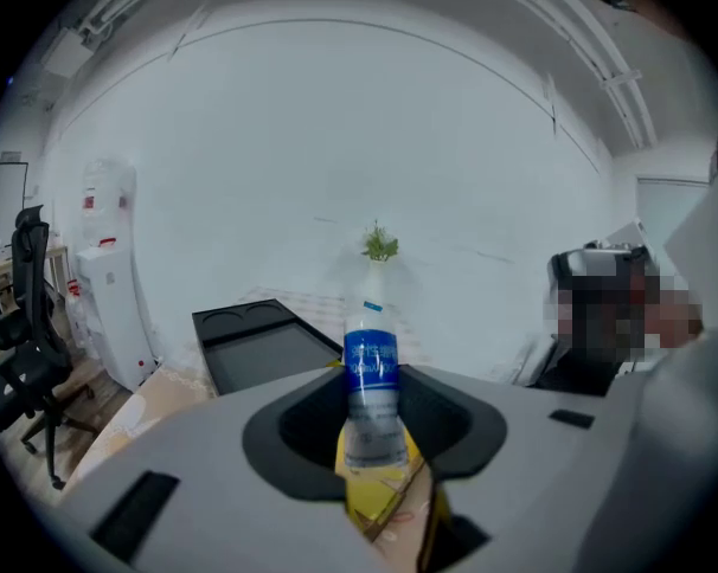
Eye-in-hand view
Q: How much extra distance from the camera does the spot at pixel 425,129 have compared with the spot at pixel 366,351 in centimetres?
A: Depth difference is 46.5 centimetres.
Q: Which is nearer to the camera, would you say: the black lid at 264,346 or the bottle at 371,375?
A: The bottle is closest.
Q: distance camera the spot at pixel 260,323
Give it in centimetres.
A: It's roughly 33.6 centimetres from the lens.
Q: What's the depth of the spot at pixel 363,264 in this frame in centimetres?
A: Close to 72.9 centimetres.
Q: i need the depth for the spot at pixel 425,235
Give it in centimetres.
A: I'd estimate 71.1 centimetres.
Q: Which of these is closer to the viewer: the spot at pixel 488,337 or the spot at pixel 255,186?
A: Looks like the spot at pixel 255,186.
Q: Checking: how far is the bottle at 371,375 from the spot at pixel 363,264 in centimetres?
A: roughly 64.5 centimetres
